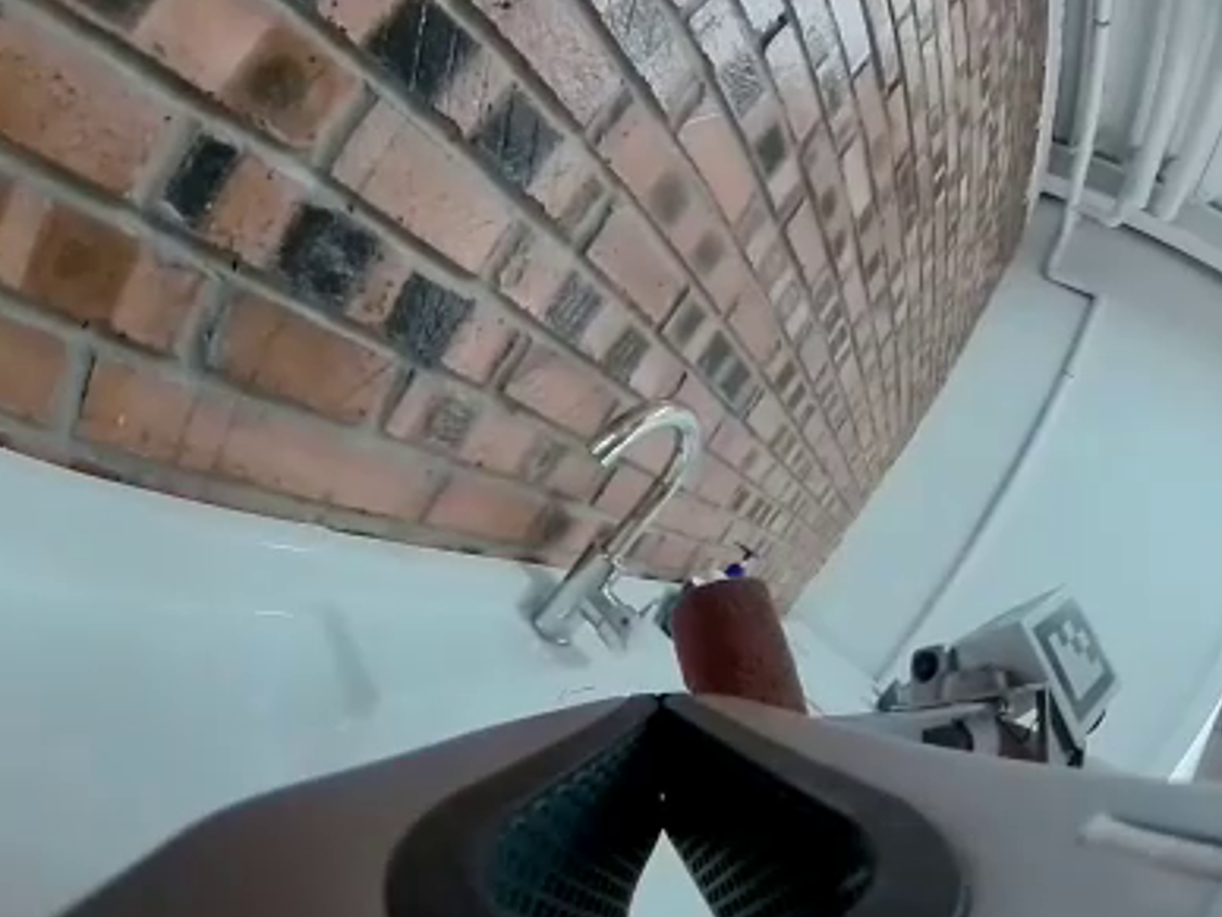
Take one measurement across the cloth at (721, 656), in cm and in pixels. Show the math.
Real size: about 4.7 cm
Endpoints: (683, 668), (785, 637)
Apparent size = sqrt((785 - 683)^2 + (668 - 637)^2) = 107 px
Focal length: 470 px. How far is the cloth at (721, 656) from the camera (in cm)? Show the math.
Distance = focal length * real size / apparent size = 470 * 4.7 / 107 = 20.6 cm
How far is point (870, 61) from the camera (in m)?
0.409
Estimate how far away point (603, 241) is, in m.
0.338
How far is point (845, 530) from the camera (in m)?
1.548
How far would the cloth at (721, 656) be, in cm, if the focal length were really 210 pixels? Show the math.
Distance = focal length * real size / apparent size = 210 * 4.7 / 107 = 9.2 cm
